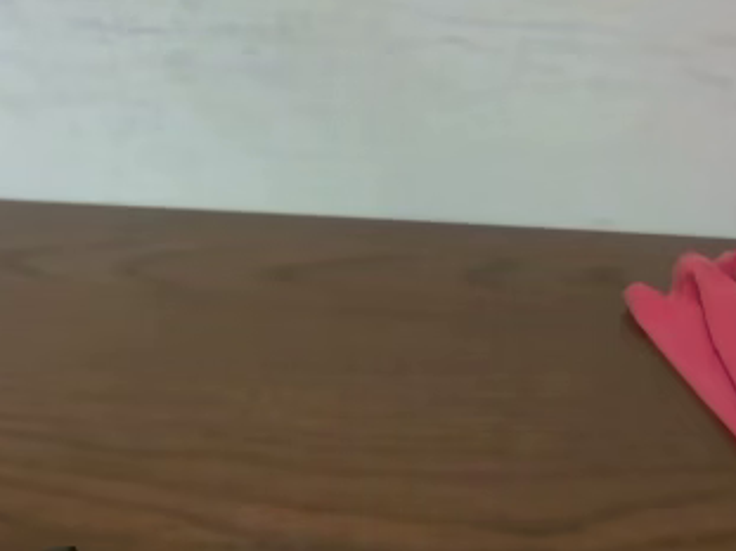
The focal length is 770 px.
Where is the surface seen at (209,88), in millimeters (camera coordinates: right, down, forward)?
(-112, -135, 585)

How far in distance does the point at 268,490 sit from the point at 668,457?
0.190 metres

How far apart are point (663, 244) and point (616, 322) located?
0.135 meters

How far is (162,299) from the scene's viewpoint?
0.504m

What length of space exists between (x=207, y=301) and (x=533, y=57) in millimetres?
278

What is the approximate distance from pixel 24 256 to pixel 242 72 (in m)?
0.199

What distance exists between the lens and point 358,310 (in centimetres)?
48.8

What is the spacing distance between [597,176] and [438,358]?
0.224 m

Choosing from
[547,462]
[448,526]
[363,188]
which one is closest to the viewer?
[448,526]

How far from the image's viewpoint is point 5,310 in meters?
0.495

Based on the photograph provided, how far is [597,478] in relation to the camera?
34.5 centimetres

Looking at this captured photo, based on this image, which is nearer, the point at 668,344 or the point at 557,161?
the point at 668,344

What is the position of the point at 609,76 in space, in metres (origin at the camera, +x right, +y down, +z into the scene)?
(0.172, -0.141, 0.538)

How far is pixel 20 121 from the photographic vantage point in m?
0.621

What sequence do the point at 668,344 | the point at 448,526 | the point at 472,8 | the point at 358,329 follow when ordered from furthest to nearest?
1. the point at 472,8
2. the point at 358,329
3. the point at 668,344
4. the point at 448,526

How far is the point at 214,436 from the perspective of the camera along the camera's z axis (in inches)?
15.00

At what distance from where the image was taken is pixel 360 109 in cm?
57.5

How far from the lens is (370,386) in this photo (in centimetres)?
41.4

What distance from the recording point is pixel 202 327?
47.3 centimetres

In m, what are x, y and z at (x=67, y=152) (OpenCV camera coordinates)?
(-0.227, -0.093, 0.626)

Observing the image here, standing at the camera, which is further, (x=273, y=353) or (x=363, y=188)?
(x=363, y=188)

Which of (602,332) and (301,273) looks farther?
(301,273)

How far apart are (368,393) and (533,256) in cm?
20.1
